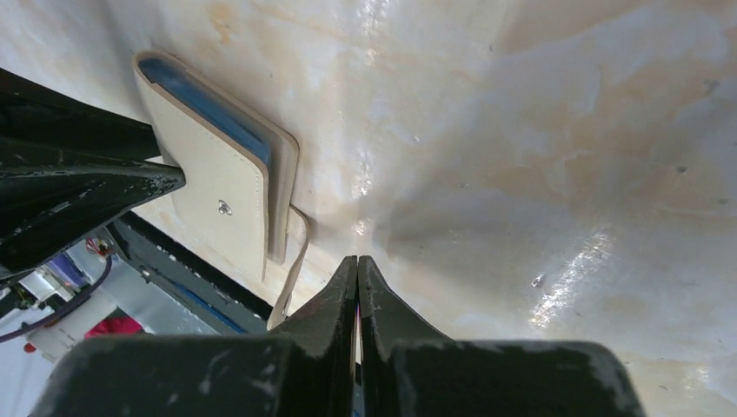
At what distance from the camera does the point at x=491, y=219 appear? Answer: 116 millimeters
Between the point at x=445, y=180 and the point at x=172, y=52, which is nearer the lens? Answer: The point at x=445, y=180
Give the 3D distance separating the point at x=156, y=23 and the point at x=410, y=252. Answer: 134 millimeters
Let me know the depth of the point at x=156, y=23. Answer: 146 millimeters
what depth is the point at x=584, y=74 at Answer: 78 millimeters
I need to know which is nearer the camera, the point at x=632, y=287 or the point at x=410, y=252. Answer: The point at x=632, y=287
Find the distance between the point at x=491, y=219 and the point at x=445, y=180. Answer: 19 millimeters
